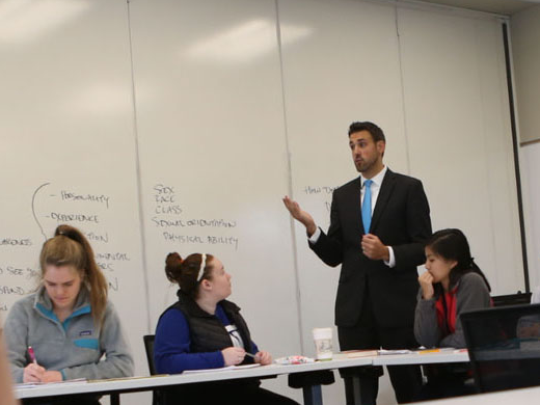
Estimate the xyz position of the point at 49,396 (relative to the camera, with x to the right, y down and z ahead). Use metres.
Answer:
(-0.77, 0.67, 3.50)

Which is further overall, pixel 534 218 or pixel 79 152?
pixel 534 218

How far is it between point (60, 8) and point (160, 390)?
271cm

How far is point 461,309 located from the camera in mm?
4440

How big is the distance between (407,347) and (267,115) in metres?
2.00

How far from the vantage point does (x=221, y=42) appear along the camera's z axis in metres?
6.42

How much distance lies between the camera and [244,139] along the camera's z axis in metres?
6.38

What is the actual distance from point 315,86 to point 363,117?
0.44m

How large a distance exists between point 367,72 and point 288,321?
1.86m

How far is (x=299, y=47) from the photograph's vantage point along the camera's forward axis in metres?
6.73

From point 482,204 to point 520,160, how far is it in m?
0.59

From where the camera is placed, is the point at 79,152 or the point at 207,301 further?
the point at 79,152

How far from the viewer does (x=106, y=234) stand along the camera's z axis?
5776 mm

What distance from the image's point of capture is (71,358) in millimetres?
3916

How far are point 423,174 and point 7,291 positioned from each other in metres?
3.13

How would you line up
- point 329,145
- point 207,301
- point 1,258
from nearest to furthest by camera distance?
point 207,301 → point 1,258 → point 329,145

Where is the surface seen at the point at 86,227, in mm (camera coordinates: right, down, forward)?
(-1039, 146, 5731)

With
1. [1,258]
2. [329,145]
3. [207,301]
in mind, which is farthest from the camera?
[329,145]

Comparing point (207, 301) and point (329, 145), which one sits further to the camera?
point (329, 145)

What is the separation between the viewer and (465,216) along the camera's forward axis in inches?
288

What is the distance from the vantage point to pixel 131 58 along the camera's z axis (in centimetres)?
605

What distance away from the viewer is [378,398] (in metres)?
6.89

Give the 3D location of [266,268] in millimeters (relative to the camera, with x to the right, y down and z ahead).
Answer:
(-23, 419, 6358)
